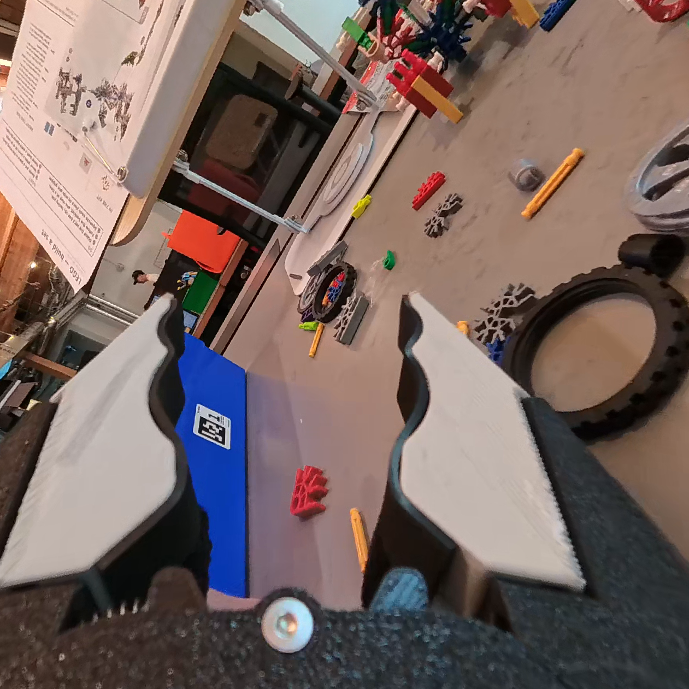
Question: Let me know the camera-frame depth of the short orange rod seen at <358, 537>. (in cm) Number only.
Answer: 16.0

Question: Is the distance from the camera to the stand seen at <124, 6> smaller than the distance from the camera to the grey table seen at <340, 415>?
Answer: No.

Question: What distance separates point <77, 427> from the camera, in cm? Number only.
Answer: 7.8

